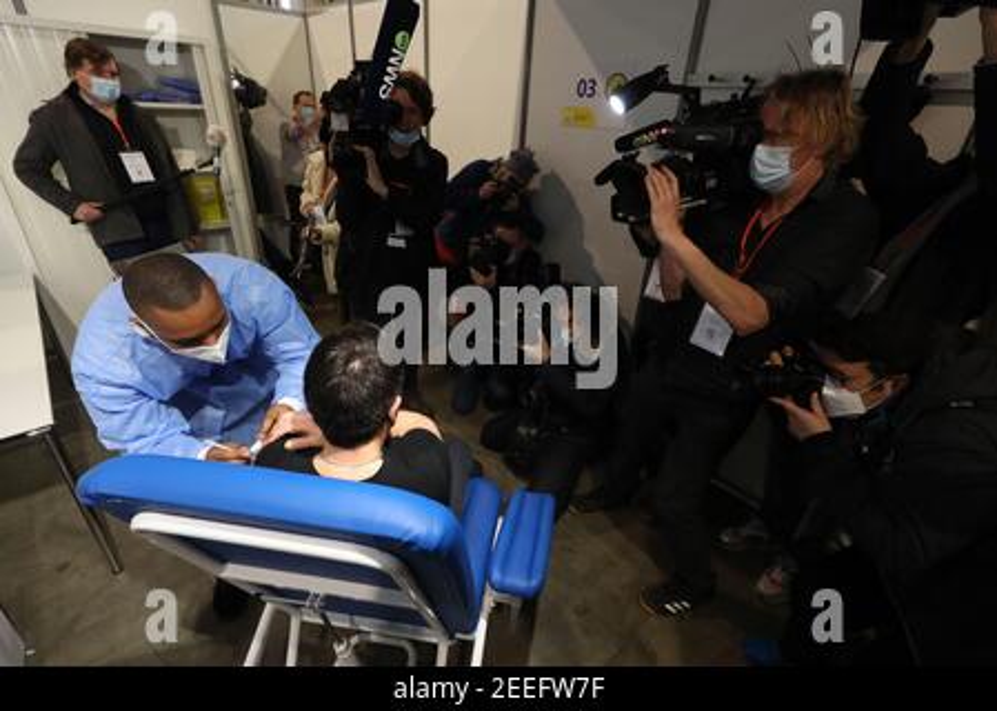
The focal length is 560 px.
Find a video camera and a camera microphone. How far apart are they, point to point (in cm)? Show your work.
Video camera: at (687, 152), depth ≈ 149.4 cm
Camera microphone: at (678, 138), depth ≈ 143.6 cm
Offset across the image ≈ 4.4 cm
Depth offset = 149.4 - 143.6 = 5.8 cm
Distance = √(offset across the image² + depth offset²) = √(4.4² + 5.8²) = 7.3 cm
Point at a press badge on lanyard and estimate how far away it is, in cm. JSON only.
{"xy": [711, 316], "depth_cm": 157.9}
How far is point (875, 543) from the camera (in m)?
1.25
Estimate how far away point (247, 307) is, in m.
1.56
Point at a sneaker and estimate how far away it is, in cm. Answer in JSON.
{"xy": [671, 598], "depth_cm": 187.1}
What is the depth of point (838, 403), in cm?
145.8
